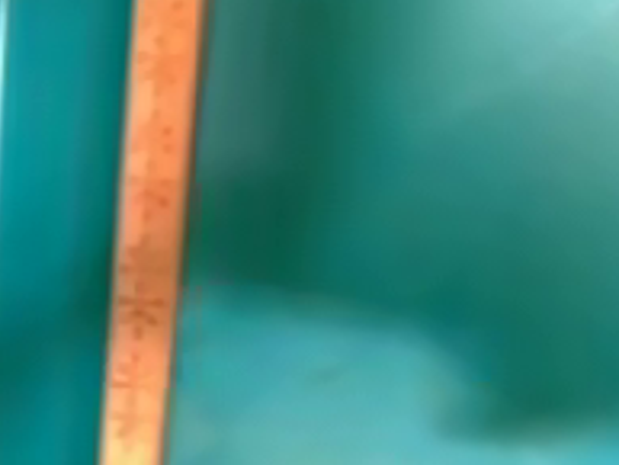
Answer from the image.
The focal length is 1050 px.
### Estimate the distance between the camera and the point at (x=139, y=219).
approximately 11 cm

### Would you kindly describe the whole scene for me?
The photo is a blurry close-up dominated by teal and green surfaces with soft light and dark patches. A long, narrow orange strip with faint darker markings runs from the top edge to the bottom edge on the left side. Nothing else can be made out clearly.

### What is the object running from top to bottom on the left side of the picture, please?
It is a long, narrow, flat orange strip with faint dark markings, though exactly what it is isn't clear.

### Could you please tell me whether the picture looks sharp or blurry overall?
Blurry overall

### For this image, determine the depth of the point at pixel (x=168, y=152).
approximately 11 cm

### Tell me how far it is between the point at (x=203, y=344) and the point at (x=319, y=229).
approximately 2 cm

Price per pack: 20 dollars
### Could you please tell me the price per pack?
The price per pack is 20 dollars.

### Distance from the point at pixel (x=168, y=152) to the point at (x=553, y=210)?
approximately 4 cm

